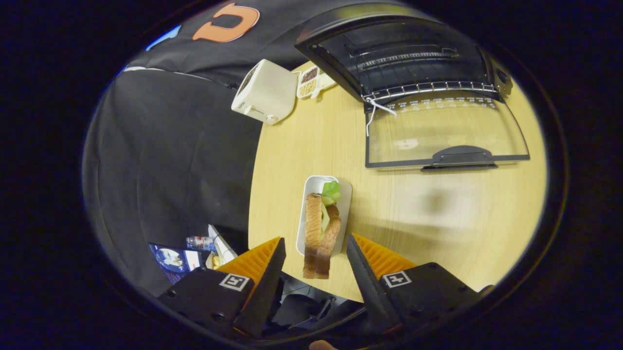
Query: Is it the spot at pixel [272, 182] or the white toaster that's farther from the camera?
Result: The spot at pixel [272, 182]
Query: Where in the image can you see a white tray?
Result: [346, 194]
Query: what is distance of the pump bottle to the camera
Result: Not in frame
